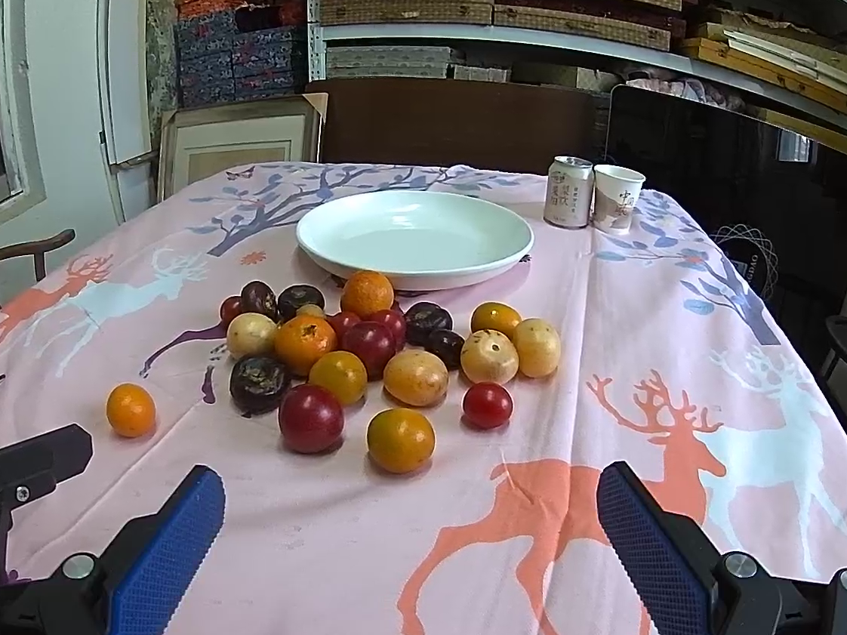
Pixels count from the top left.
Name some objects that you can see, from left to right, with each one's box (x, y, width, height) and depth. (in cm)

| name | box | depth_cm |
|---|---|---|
| orange citrus fruit | [106, 384, 50, 54] | 26.2 |
| pale yellow fruit | [226, 313, 52, 46] | 32.7 |
| orange citrus fruit | [274, 315, 63, 62] | 31.9 |
| red tomato | [278, 384, 65, 69] | 26.0 |
| white oval plate | [297, 190, 237, 101] | 52.7 |
| orange citrus fruit | [340, 271, 54, 47] | 36.5 |
| red tomato | [340, 321, 56, 60] | 32.1 |
| red tomato | [364, 309, 42, 41] | 35.5 |
| orange citrus fruit | [367, 408, 69, 66] | 25.0 |
| pale yellow fruit | [383, 350, 66, 57] | 30.1 |
| pale yellow fruit | [460, 330, 59, 54] | 31.4 |
| red tomato | [462, 383, 51, 47] | 28.6 |
| pale yellow fruit | [512, 318, 50, 60] | 32.1 |
| beverage can | [543, 156, 51, 73] | 57.0 |
| white paper cup | [593, 165, 52, 69] | 54.4 |

